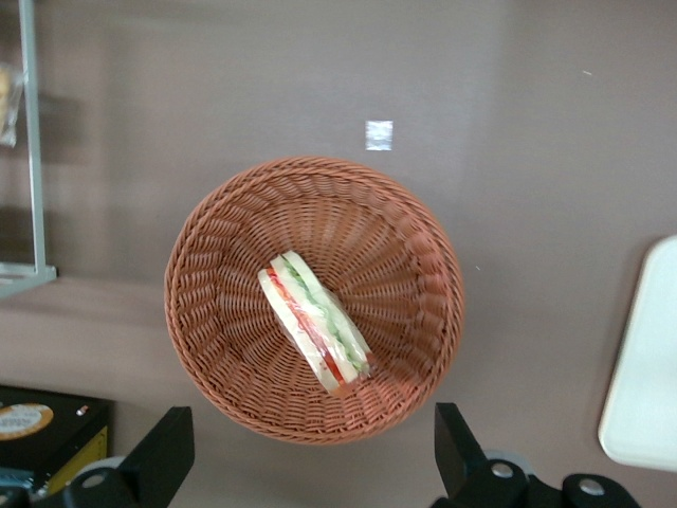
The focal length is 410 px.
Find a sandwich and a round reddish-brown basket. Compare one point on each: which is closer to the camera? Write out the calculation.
Sandwich: at (311, 314), depth ≈ 37.4 cm
Round reddish-brown basket: at (374, 246), depth ≈ 43.2 cm
Compare the depths: 37.4 < 43.2
Answer: sandwich
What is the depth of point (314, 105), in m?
0.423
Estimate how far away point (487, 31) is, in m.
0.405
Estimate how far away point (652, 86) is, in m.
0.409
